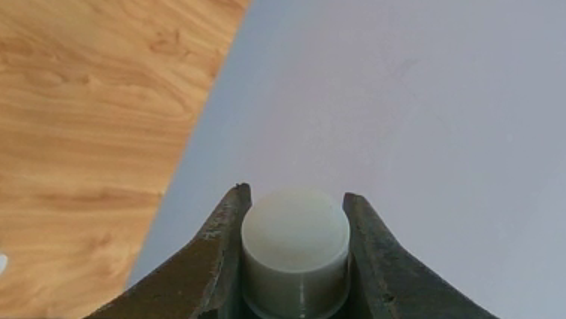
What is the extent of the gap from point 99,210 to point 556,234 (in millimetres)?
531

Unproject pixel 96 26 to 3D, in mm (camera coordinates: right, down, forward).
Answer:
(-155, -112, 537)

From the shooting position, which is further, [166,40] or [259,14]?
[259,14]

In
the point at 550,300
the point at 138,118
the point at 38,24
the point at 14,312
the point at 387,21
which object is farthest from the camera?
the point at 387,21

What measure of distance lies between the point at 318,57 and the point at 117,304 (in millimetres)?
785

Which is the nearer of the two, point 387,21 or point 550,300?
point 550,300

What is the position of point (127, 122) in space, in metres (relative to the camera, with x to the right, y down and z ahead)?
(-0.156, -0.038, 0.658)

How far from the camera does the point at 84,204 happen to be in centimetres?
64.9

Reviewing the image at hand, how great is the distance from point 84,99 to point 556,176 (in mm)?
552

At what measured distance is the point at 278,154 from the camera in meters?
0.862

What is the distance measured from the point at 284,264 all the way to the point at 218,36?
68.6 centimetres

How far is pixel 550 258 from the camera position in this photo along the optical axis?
773 mm

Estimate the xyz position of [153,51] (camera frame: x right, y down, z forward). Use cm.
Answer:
(-12.8, -10.8, 64.2)

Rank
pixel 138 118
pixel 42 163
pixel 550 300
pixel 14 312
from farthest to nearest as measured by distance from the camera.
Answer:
pixel 550 300
pixel 138 118
pixel 14 312
pixel 42 163

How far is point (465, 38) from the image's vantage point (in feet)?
2.648

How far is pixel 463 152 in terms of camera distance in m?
0.803

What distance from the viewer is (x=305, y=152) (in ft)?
2.797

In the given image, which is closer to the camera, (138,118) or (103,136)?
(103,136)

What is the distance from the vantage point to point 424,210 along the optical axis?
0.813 meters

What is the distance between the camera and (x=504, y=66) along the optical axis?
0.795m

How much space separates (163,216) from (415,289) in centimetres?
82.9

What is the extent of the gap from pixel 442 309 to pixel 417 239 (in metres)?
0.748

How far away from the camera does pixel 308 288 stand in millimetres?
106
